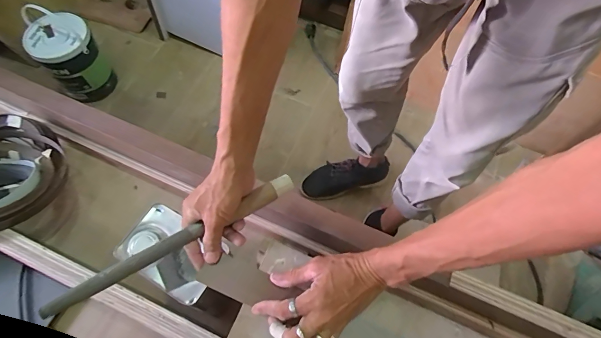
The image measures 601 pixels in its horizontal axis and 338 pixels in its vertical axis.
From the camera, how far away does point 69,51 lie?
0.981m

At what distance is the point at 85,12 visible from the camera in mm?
1291

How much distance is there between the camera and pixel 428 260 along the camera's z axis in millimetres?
352

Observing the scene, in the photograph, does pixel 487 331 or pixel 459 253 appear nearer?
pixel 459 253

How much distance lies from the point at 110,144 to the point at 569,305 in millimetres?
1222

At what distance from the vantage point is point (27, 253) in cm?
63.4

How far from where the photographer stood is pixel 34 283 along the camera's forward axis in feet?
2.325

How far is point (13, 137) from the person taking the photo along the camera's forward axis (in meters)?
0.776

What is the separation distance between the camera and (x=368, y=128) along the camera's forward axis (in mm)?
794

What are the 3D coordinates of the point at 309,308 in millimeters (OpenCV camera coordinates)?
(10, 153, 391)

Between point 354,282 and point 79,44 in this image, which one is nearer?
point 354,282

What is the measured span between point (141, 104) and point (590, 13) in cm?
114.7

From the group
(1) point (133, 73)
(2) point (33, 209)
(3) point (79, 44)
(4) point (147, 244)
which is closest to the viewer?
(4) point (147, 244)

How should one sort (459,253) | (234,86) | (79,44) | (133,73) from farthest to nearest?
(133,73), (79,44), (234,86), (459,253)

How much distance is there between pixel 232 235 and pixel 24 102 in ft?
2.337

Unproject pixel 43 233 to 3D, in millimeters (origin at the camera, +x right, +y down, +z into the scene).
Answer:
(-566, 142, 786)

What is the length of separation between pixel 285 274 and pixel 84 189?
64.6cm

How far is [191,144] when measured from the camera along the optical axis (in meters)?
1.100

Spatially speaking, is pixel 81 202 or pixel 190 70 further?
pixel 190 70

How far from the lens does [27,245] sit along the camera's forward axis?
633mm

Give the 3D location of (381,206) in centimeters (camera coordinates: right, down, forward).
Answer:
(24.4, 11.4, 107.6)

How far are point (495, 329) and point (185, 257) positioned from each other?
61.9 centimetres

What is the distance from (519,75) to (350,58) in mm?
265
